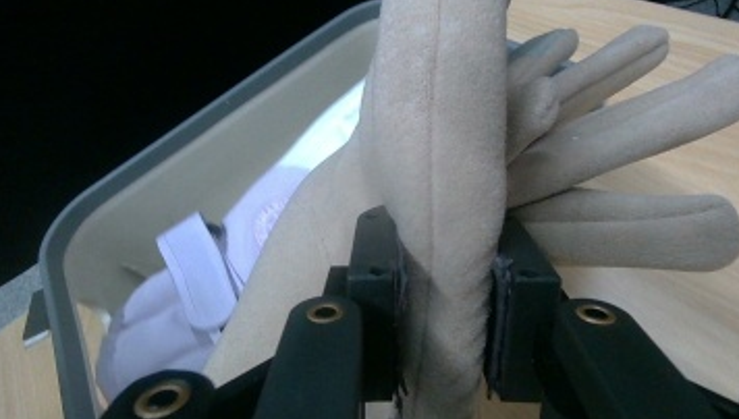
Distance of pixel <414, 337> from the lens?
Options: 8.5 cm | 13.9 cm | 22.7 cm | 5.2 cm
8.5 cm
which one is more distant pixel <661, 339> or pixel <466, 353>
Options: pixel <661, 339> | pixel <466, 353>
pixel <661, 339>
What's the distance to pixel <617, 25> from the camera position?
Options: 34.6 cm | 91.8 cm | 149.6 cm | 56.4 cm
34.6 cm
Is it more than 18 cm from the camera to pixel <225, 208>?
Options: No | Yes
Yes
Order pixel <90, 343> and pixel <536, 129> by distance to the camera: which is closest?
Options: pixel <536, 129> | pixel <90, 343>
pixel <536, 129>
